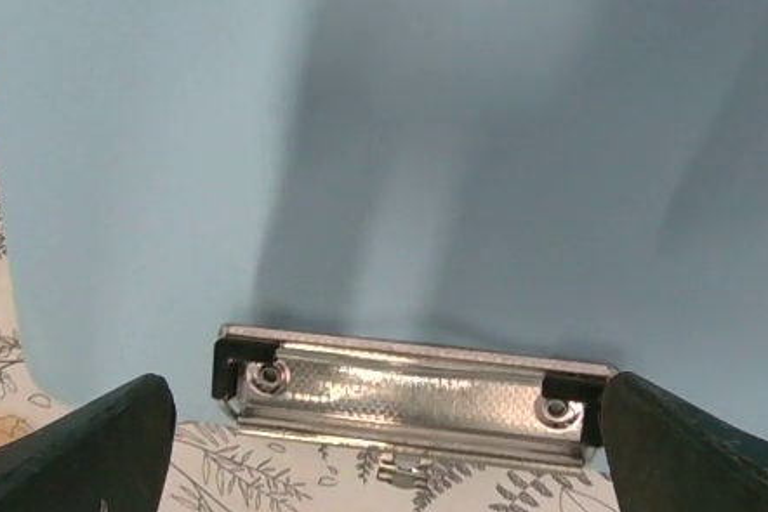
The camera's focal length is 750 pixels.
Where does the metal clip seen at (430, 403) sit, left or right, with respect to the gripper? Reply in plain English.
From what I can see, right.
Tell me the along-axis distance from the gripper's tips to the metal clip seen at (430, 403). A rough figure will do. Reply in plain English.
Around 0.02 m to go.
